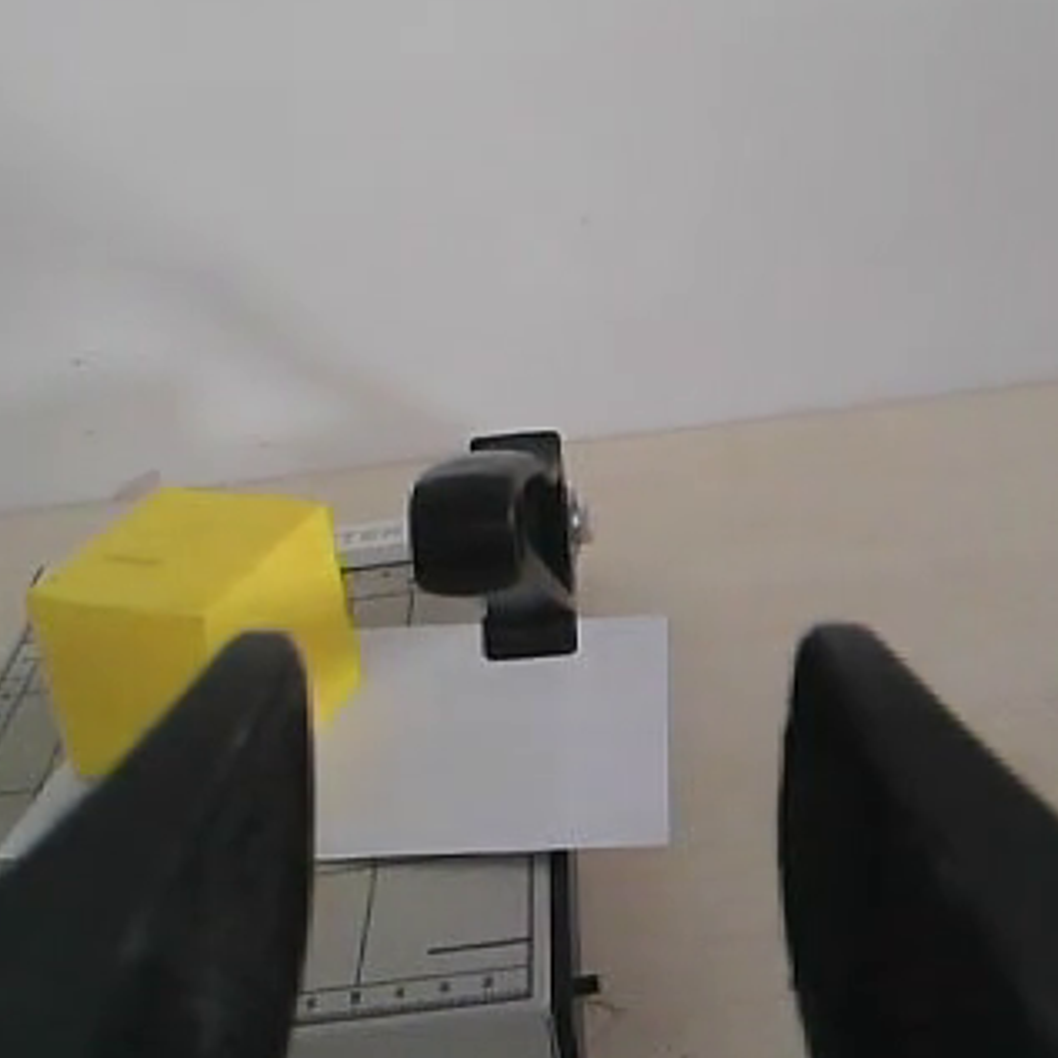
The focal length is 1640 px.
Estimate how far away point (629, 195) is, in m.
0.666
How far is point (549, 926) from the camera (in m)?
0.390
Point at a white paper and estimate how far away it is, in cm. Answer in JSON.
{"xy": [462, 755], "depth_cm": 45.6}
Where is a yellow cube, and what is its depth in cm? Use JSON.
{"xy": [195, 572], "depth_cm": 44.6}
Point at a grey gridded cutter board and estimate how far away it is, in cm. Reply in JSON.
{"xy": [422, 1022], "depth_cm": 36.9}
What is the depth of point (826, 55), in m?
0.641
